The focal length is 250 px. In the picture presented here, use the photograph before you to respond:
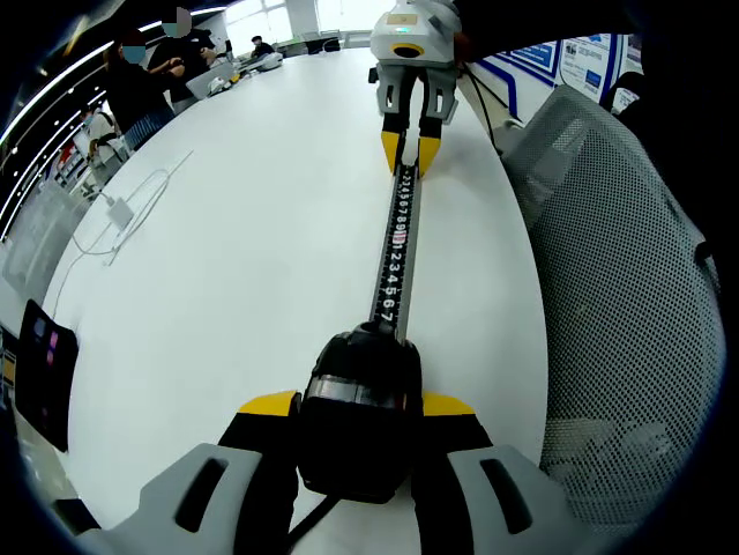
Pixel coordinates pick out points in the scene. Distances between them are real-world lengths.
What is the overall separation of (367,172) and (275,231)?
4.96 inches

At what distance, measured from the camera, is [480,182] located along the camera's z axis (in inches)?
9.83

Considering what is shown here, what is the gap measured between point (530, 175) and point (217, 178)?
43.5cm

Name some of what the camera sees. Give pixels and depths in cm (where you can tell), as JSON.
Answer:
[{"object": "blade", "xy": [395, 256], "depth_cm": 20.0}, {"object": "black tape measure case", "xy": [359, 399]}]

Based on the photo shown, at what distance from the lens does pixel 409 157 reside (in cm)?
27.6

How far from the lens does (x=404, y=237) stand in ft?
0.686

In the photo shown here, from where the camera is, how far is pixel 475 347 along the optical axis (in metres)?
0.160

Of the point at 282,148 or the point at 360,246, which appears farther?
the point at 282,148

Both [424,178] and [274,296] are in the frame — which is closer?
[274,296]

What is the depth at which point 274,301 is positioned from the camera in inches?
7.47

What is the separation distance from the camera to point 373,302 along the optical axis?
0.185 m

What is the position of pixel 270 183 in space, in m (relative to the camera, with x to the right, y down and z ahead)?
(-0.116, -0.122, 0.271)

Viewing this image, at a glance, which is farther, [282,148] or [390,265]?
[282,148]

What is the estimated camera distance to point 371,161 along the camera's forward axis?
27.8 centimetres

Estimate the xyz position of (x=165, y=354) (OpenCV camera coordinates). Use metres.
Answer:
(-0.188, 0.069, 0.167)

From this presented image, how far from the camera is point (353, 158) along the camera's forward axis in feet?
0.929

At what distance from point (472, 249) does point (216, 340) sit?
0.775ft

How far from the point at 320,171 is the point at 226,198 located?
5.00 inches
